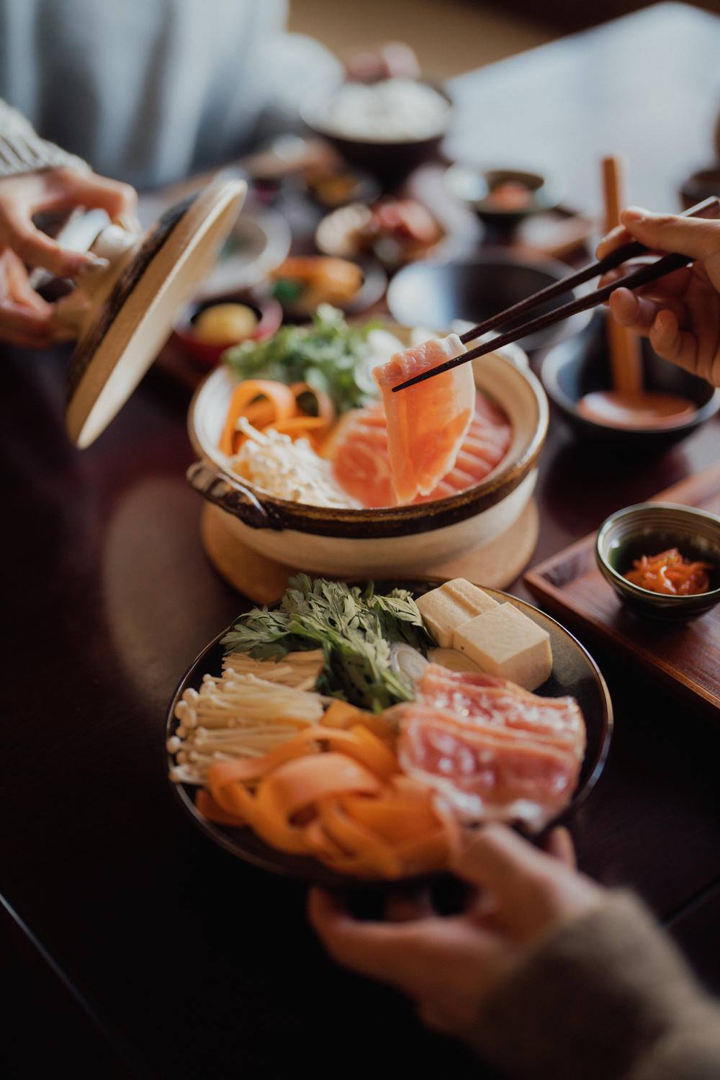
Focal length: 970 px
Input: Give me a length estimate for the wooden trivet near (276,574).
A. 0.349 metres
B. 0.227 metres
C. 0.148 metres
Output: B
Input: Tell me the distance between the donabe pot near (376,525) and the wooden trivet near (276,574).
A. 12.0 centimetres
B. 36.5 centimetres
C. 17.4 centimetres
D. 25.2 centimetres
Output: A
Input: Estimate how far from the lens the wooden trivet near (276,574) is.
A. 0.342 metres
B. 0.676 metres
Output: B
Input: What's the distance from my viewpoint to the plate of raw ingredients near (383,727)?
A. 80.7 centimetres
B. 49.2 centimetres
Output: B
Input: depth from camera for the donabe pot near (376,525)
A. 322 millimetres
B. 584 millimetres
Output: B
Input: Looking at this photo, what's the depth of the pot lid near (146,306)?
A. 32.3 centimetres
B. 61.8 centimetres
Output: B
